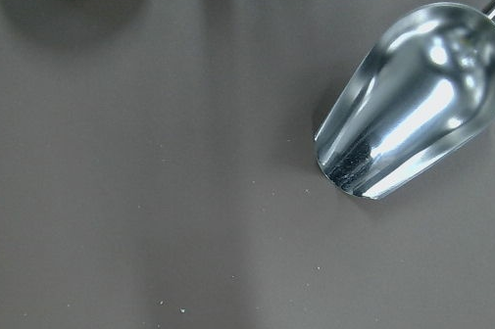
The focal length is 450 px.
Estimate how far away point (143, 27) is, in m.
0.377
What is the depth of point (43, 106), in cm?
38.8
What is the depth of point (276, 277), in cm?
37.0
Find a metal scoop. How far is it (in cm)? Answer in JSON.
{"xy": [417, 102], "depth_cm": 33.1}
